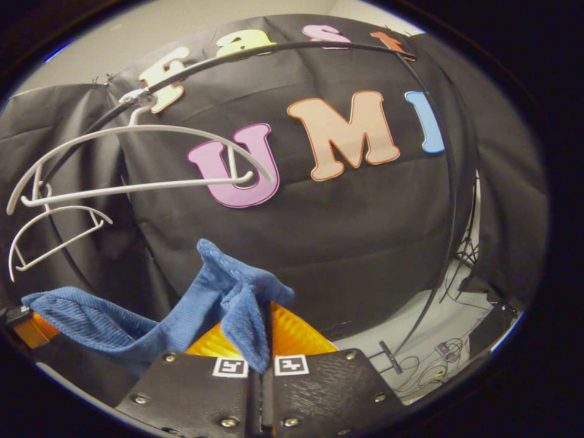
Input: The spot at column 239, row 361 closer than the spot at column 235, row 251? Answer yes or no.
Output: Yes.
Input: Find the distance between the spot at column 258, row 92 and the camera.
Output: 50.3 cm from the camera.
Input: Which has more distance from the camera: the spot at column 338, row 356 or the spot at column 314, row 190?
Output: The spot at column 314, row 190, by depth.
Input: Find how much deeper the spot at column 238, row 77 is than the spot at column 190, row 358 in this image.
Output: Depth difference is 42.3 cm.
